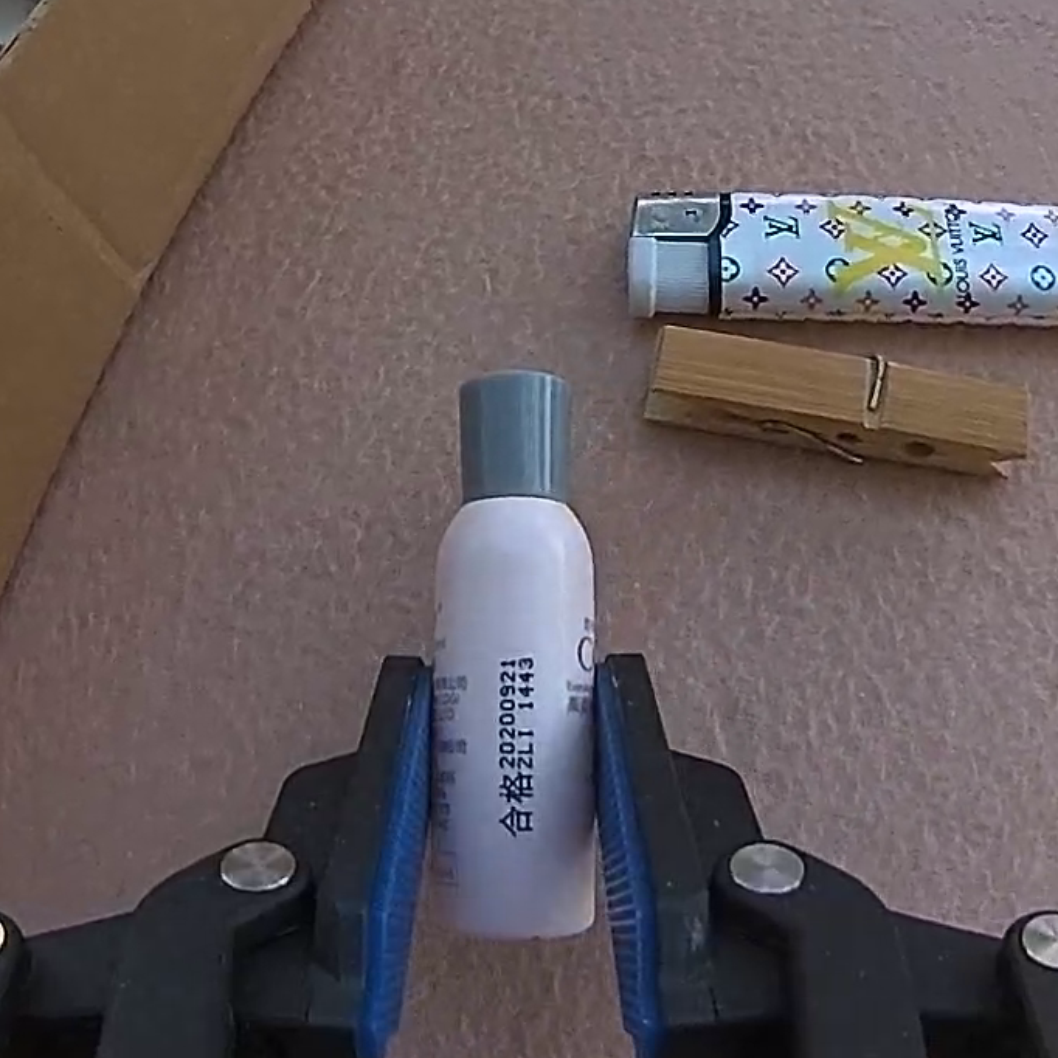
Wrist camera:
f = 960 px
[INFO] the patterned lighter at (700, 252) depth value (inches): 5.8
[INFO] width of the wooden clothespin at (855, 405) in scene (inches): 0.6
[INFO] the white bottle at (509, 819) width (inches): 0.7
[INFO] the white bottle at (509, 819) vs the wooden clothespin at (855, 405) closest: white bottle
